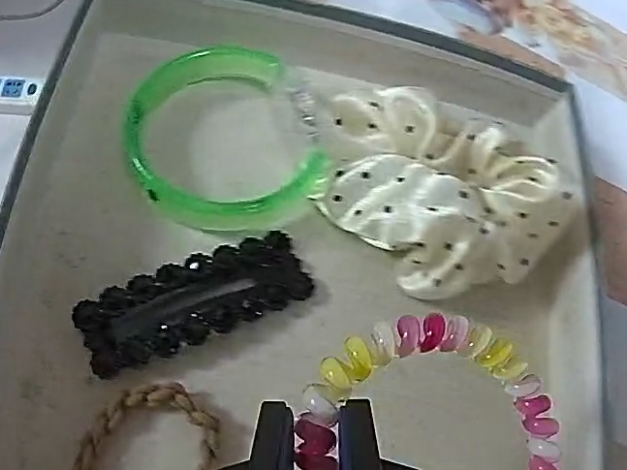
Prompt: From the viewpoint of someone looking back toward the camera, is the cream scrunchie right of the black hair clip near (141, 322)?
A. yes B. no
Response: B

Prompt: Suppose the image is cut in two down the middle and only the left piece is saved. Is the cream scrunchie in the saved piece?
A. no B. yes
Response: A

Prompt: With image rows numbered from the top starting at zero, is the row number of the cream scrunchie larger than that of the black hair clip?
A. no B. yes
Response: A

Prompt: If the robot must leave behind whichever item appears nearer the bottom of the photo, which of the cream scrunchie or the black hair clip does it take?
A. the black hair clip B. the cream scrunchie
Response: B

